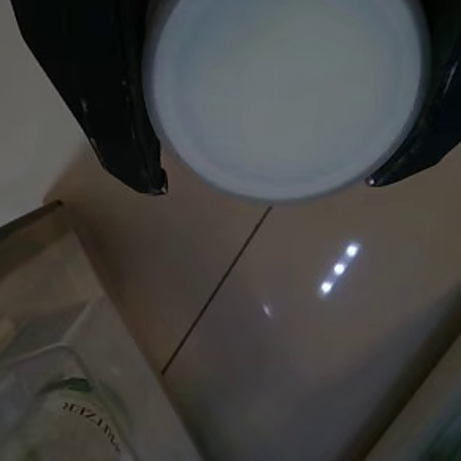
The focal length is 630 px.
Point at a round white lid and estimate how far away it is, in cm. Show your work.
Location: (285, 56)
Endpoints: (146, 70), (425, 70)
Size in the image = 425 - 146 = 279 px
Actual size: about 3.3 cm
Depth = focal length * actual size / size in the image = 630 * 3.3 / 279 = 7.5 cm
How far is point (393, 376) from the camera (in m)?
0.801
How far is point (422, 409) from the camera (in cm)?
74.3
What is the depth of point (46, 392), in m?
0.392
